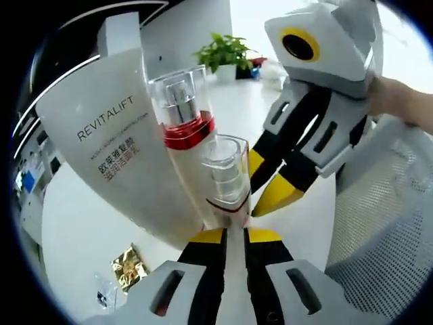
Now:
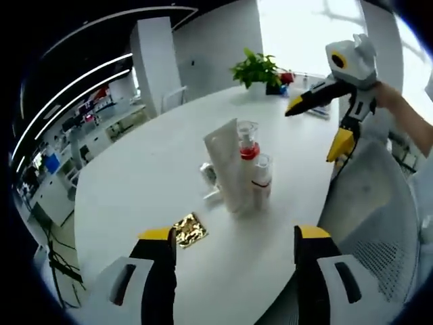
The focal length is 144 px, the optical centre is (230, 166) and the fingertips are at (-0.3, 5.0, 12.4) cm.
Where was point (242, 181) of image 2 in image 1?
[188, 193]
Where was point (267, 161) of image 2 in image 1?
[236, 151]
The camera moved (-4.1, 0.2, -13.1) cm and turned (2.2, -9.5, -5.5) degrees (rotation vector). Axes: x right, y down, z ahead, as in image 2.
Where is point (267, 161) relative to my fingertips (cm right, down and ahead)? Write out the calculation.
Same point in image 1: (236, 151)
Lens distortion: small
With the camera's turn undone = (236, 151) rotated by (-2.2, 9.5, 5.5) degrees = (261, 158)
Shift in x = 261 - 267 = -6 px, too small to triangulate
Estimated depth ≈ 21.1 cm
Right of the camera = (x - centre x) · depth / focal length = (267 - 230) · 21.1 / 144 = 5.4 cm
Down from the camera = (y - centre y) · depth / focal length = (161 - 166) · 21.1 / 144 = -0.7 cm
Offset = (right, down, depth) - fingertips = (5.4, -0.7, 21.1) - (-0.3, 5.0, 12.4) = (5.7, -5.7, 8.7) cm
If I closed now, would that point be between the fingertips? no
